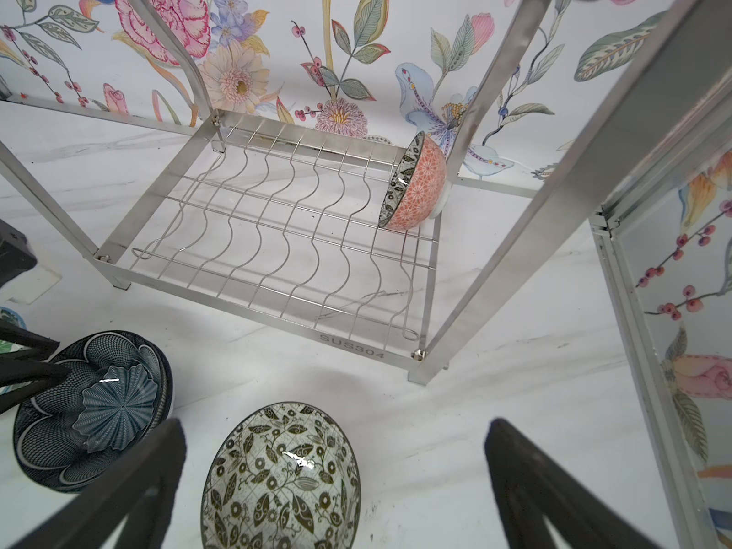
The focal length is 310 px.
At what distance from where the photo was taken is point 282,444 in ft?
0.911

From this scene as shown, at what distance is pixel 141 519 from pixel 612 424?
0.426m

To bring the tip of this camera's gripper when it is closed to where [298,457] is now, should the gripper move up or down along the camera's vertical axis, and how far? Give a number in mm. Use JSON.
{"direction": "down", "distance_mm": 108}

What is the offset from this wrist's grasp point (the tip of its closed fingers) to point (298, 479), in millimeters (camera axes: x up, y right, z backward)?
(-122, -49, -176)

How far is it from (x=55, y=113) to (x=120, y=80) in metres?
0.148

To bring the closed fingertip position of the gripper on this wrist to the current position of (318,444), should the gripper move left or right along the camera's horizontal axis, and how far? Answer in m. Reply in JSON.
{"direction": "left", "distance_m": 0.032}

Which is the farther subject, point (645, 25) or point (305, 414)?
point (645, 25)

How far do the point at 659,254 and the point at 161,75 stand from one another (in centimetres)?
82.8

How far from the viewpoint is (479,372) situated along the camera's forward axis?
365mm

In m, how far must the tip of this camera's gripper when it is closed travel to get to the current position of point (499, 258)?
0.127

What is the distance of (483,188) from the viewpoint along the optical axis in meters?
0.543

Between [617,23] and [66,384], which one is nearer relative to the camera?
[66,384]

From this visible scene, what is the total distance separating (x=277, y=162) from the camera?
1.620ft

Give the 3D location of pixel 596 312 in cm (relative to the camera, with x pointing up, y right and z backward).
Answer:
(-4.3, 28.5, -42.2)

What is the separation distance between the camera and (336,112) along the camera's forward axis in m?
0.507

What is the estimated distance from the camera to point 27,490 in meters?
0.257

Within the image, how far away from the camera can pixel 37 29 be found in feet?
1.478

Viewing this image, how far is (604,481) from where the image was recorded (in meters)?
0.328

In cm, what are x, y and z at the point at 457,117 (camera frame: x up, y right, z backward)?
(23.4, 14.1, -49.3)

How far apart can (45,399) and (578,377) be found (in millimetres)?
523

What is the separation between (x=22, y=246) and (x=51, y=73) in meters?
0.630

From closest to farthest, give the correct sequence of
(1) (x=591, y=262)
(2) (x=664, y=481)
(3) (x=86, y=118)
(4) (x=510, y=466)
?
(4) (x=510, y=466)
(2) (x=664, y=481)
(1) (x=591, y=262)
(3) (x=86, y=118)

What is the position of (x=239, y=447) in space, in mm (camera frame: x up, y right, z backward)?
(-135, -107, -252)

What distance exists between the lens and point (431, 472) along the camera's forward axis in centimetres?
31.0

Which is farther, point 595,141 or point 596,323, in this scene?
point 596,323

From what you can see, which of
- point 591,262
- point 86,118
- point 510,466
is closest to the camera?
point 510,466

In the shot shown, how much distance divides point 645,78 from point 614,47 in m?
0.416
